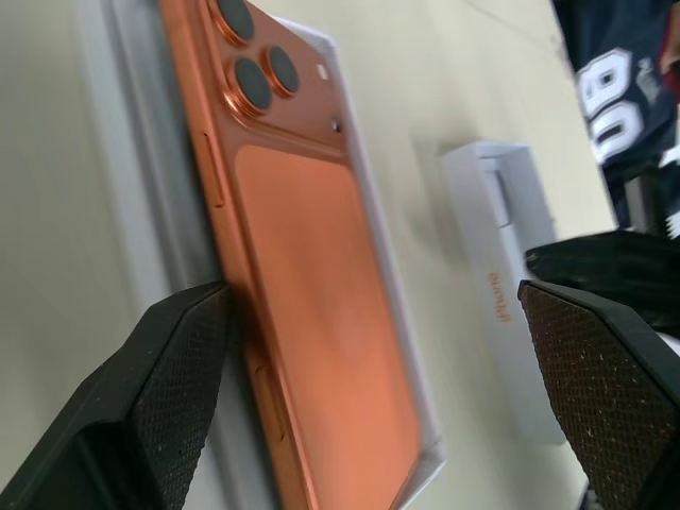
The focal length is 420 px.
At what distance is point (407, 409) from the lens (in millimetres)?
140

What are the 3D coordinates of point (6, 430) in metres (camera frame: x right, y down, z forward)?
(-0.074, 0.039, 0.092)

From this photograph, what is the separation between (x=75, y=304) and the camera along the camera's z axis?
105mm

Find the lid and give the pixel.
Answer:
(509, 285)

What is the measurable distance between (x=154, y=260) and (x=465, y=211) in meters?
0.196

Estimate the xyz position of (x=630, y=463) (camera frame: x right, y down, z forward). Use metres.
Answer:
(0.044, 0.032, 0.063)

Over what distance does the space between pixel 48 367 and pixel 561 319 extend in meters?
0.117

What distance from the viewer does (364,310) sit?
13.2cm

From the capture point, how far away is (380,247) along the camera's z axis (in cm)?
19.1

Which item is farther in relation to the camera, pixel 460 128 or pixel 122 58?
pixel 460 128

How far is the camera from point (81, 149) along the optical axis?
0.368 ft

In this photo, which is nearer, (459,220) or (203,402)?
(203,402)

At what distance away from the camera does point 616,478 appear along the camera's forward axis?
2.63 inches

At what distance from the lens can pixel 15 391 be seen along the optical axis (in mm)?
95

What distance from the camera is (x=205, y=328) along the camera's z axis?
8.1cm

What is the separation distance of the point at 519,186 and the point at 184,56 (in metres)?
0.271

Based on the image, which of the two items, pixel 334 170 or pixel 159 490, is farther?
pixel 334 170

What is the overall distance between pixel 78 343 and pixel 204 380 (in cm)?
4.6
